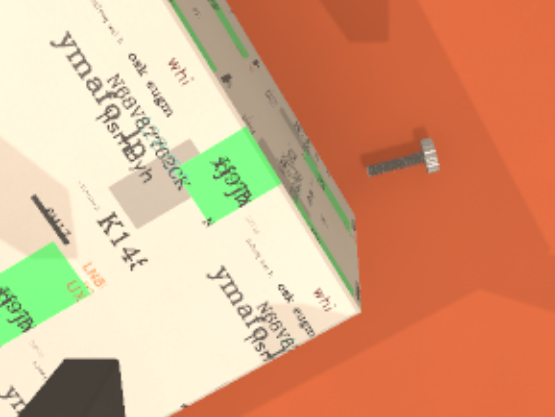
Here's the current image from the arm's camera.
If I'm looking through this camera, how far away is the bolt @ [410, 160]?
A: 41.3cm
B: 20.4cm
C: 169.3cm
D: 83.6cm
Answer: B
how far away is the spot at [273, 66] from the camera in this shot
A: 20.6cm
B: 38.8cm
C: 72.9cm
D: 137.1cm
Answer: A
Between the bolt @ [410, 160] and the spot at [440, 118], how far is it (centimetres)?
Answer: 1.5cm.
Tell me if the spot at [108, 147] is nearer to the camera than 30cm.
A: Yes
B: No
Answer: A
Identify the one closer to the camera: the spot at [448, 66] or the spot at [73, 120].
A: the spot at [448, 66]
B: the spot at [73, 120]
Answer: B
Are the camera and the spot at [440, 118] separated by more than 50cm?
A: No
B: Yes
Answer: A
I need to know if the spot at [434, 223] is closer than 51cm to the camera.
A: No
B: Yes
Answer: B
